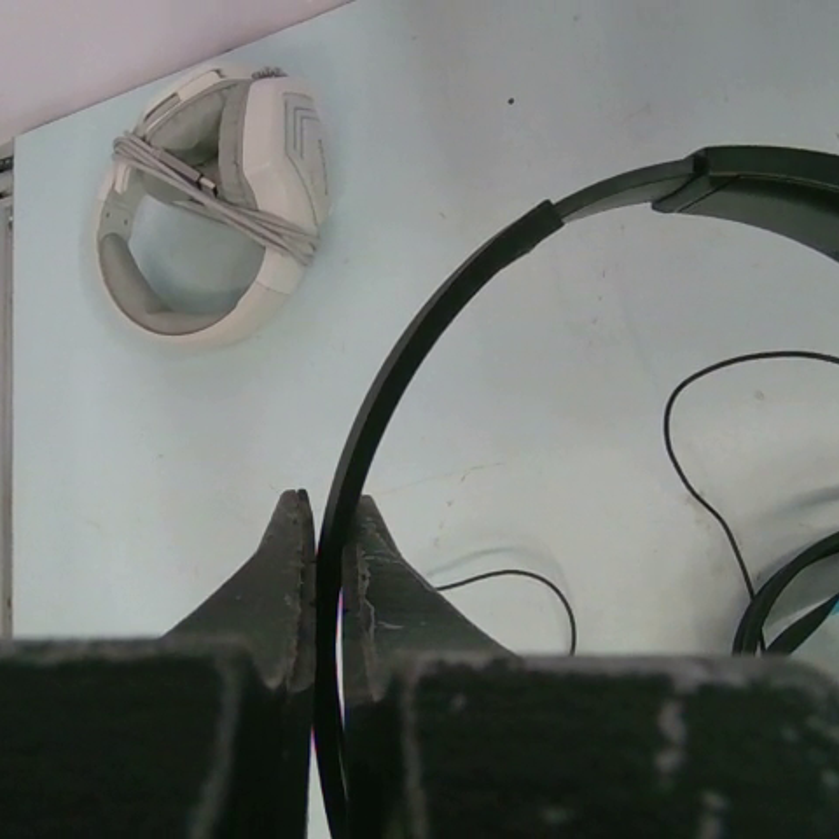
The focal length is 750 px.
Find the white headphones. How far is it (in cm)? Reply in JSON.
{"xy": [217, 152], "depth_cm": 52.3}
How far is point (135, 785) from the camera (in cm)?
3.1
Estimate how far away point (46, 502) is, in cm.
59.6
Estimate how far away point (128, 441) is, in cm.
58.1
